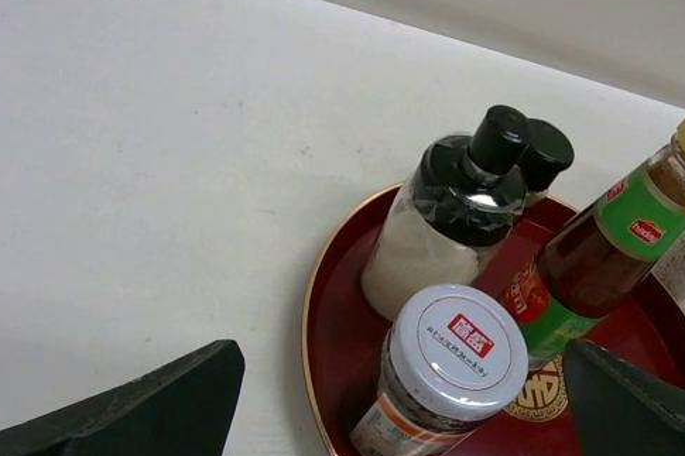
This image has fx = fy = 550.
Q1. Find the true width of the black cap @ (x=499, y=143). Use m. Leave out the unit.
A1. 0.02

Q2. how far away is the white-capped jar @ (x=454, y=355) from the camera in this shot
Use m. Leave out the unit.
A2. 0.23

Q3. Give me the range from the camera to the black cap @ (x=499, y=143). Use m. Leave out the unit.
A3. 0.25

